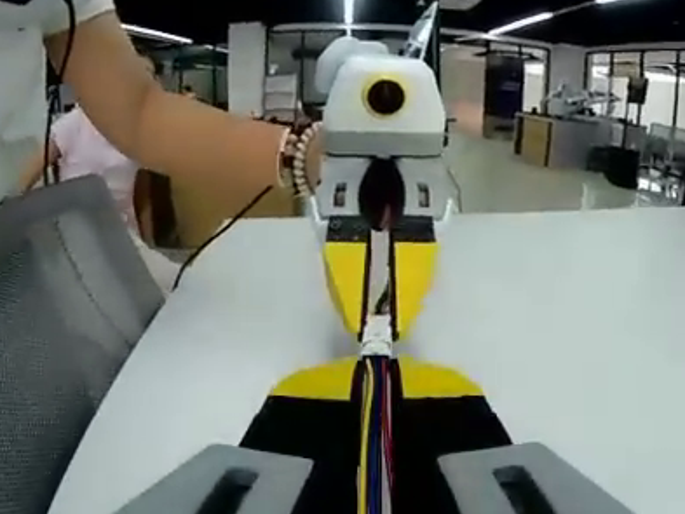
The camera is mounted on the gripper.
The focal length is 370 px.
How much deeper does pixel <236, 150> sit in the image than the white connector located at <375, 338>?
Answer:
approximately 193 mm
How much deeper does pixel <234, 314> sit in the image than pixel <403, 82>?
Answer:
approximately 195 mm
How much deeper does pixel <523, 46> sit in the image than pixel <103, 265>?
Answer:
approximately 4352 mm
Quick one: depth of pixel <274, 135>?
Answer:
approximately 324 mm
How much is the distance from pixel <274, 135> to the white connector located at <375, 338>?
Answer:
approximately 245 mm
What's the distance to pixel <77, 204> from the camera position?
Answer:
approximately 322 mm
